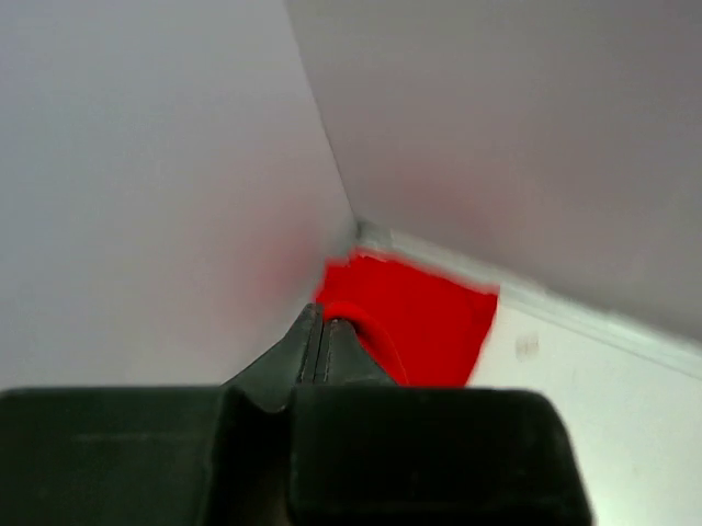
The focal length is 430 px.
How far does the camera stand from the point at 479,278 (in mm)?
587

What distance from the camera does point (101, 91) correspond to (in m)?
0.310

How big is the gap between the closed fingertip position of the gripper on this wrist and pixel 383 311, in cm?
40.3

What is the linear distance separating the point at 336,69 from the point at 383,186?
0.566 feet

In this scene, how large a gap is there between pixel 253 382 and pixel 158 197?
0.344 meters

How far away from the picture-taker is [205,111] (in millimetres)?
389

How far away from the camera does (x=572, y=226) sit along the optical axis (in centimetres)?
44.6

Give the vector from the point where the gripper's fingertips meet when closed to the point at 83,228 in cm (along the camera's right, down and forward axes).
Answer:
(-19.8, -4.7, 18.6)

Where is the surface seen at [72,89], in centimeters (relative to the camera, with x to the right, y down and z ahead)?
(-18.7, -12.3, 29.5)

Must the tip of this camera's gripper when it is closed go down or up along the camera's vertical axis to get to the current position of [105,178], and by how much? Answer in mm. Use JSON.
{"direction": "up", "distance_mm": 87}

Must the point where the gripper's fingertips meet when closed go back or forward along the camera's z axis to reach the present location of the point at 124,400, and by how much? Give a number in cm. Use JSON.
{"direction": "back", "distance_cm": 11.5}

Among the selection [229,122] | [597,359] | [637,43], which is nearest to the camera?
[637,43]

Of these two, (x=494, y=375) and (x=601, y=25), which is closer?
(x=601, y=25)

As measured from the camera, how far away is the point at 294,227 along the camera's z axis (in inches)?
22.12

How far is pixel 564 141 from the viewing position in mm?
373

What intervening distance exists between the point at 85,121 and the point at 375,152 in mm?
316

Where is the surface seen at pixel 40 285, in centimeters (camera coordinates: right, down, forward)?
(-22.9, 1.4, 32.3)

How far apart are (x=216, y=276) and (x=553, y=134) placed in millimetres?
362

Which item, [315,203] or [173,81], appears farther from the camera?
[315,203]

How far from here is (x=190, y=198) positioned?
0.410 meters

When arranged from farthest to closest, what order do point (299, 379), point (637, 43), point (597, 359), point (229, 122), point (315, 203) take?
point (315, 203), point (597, 359), point (229, 122), point (637, 43), point (299, 379)

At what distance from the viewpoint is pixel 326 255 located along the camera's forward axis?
654 mm

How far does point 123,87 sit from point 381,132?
0.885ft

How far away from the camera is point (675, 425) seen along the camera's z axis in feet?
1.422

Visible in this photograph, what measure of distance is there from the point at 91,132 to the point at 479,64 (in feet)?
1.021

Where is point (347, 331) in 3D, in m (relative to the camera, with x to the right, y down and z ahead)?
(0.001, 0.017, 0.116)

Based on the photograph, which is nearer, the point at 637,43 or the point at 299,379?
the point at 299,379
